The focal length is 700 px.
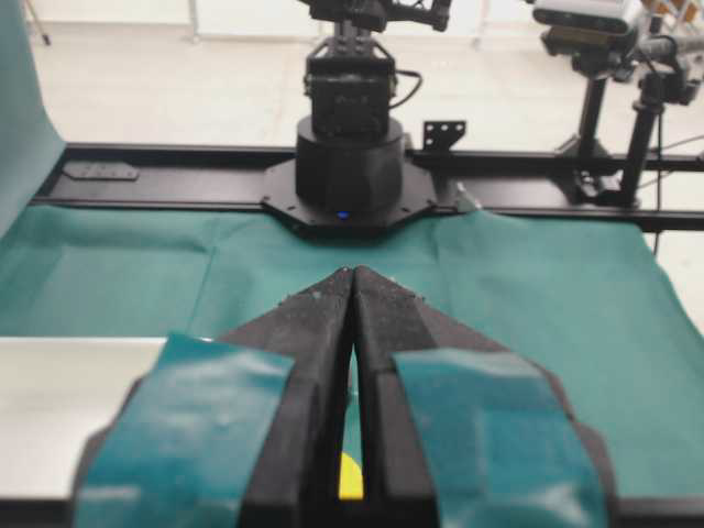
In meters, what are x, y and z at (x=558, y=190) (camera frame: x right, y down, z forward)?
(0.278, -0.088, 0.893)

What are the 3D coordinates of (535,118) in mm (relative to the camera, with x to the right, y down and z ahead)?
(900, -652, 3227)

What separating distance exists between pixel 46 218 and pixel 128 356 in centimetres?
32.7

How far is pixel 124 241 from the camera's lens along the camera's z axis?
0.757 meters

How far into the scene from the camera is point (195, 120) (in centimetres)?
309.8

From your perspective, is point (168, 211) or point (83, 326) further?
point (168, 211)

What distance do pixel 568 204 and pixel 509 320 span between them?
28.1cm

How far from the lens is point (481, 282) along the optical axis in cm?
69.6

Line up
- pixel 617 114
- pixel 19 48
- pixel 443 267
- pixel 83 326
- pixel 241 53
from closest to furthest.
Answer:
1. pixel 83 326
2. pixel 443 267
3. pixel 19 48
4. pixel 617 114
5. pixel 241 53

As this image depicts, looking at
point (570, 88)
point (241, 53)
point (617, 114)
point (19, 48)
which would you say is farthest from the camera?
point (241, 53)

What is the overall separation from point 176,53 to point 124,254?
11.703 feet

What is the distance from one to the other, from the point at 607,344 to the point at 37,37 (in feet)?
14.216

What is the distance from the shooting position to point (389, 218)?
0.771 metres

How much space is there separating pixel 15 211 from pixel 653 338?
677mm

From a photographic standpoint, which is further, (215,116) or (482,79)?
(482,79)

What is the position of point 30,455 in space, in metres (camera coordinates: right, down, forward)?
(-0.216, 0.137, 0.487)

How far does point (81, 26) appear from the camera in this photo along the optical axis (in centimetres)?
449.1

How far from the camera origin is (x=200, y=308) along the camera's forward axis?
65.2 centimetres

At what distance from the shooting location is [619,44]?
663mm

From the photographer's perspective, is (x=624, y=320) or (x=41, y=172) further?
(x=41, y=172)

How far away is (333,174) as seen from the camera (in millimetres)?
765

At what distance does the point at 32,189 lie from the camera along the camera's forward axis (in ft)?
2.722

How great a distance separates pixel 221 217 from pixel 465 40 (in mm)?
3961
